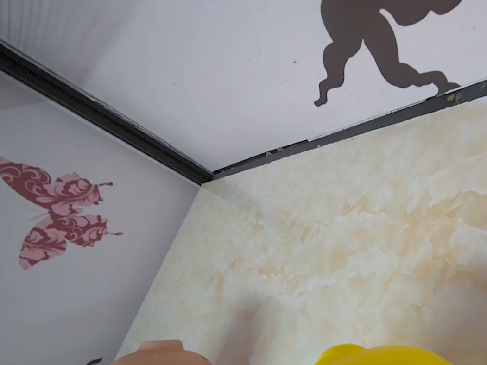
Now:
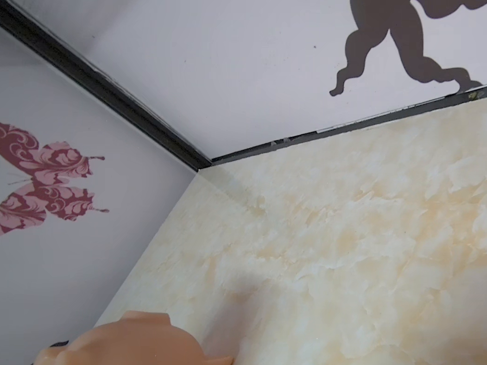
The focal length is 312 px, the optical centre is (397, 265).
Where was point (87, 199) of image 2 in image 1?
[101, 225]
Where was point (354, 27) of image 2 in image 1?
[329, 40]
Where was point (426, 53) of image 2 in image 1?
[402, 60]
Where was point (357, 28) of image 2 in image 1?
[332, 40]
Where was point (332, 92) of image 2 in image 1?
[316, 103]
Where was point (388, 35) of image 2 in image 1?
[363, 45]
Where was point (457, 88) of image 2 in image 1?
[436, 91]
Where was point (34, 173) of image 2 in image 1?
[50, 206]
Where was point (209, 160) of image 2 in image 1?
[211, 173]
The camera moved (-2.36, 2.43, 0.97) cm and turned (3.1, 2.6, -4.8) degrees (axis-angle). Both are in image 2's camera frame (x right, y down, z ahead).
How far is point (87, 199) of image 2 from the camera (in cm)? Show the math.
Same point in image 1: (101, 225)
Lens distortion: small, but non-square pixels can throw off triangulation
Depth by eye ≈ 57.6 cm
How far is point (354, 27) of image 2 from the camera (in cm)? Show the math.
Same point in image 1: (329, 40)
Lens distortion: small, but non-square pixels can throw off triangulation
Depth by eye ≈ 32.4 cm
